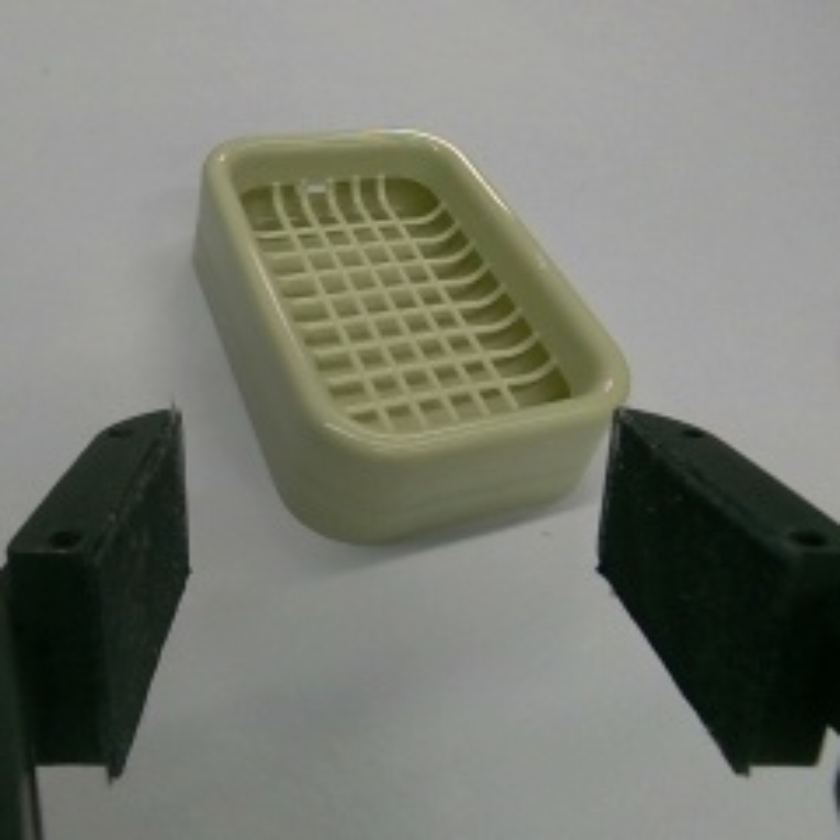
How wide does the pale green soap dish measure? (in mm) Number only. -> 89
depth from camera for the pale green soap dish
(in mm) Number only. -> 194
